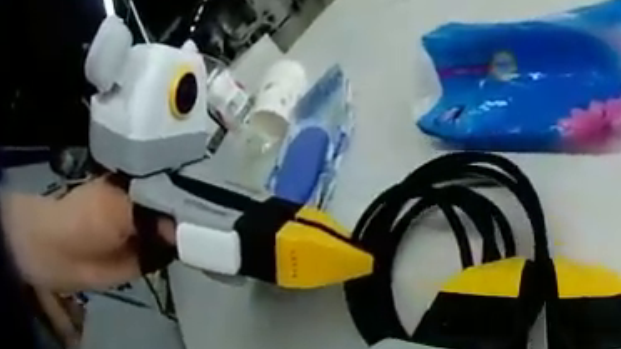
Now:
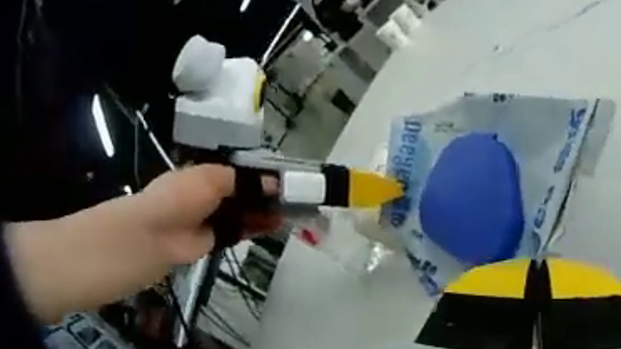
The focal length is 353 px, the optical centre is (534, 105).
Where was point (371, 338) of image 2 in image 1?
hidden
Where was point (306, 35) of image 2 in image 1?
out of view
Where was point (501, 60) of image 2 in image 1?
out of view
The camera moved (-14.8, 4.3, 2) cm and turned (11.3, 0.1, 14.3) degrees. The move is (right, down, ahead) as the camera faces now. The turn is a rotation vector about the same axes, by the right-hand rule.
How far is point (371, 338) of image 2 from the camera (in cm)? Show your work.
Same point in image 1: hidden, so can't triangulate
Estimated depth ≈ 23.5 cm
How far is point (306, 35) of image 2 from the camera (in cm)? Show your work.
Same point in image 1: out of view, so can't triangulate
Estimated depth ≈ 455.7 cm
